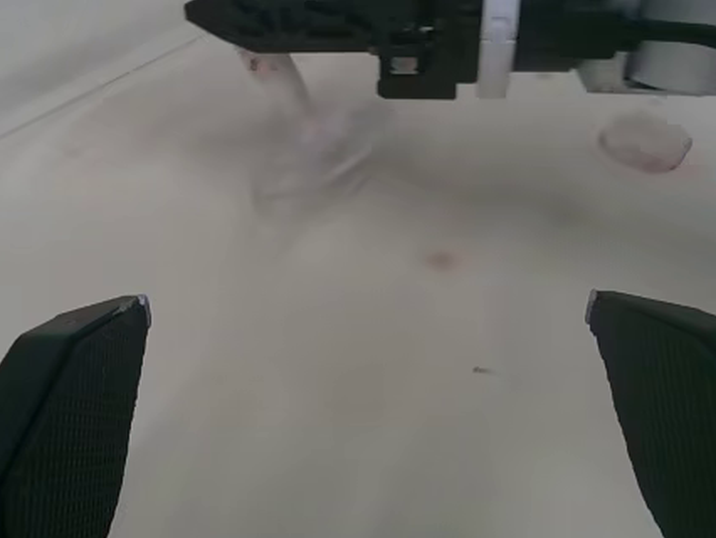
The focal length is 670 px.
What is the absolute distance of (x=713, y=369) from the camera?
76 mm

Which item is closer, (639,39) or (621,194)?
(639,39)

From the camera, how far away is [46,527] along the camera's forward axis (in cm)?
6.4

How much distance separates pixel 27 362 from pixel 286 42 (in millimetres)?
189

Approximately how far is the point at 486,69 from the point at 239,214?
111 millimetres

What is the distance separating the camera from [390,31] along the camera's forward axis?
218mm

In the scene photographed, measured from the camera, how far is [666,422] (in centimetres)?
8.4

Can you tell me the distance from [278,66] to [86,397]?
23.7 cm

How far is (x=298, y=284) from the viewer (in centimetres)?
24.4

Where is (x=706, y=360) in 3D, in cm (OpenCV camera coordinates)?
(3.9, 1.0, 7.7)

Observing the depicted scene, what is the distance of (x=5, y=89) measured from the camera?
12.48 inches

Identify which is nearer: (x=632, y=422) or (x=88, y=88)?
(x=632, y=422)

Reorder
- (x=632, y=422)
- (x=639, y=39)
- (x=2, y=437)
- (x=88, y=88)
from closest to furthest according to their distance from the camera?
1. (x=2, y=437)
2. (x=632, y=422)
3. (x=639, y=39)
4. (x=88, y=88)

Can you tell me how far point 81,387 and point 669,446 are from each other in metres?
0.070

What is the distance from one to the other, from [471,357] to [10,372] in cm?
18.2

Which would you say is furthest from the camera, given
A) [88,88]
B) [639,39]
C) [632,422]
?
[88,88]

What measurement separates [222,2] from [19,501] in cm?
20.8

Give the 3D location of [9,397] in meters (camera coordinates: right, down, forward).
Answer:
(-0.035, 0.013, 0.065)

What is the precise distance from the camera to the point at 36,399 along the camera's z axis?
0.065 meters

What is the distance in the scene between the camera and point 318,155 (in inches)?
11.97

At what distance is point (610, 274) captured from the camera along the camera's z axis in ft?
0.909

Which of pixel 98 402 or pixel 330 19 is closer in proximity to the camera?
pixel 98 402

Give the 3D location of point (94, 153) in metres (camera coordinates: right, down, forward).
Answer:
(-0.117, -0.052, 0.288)
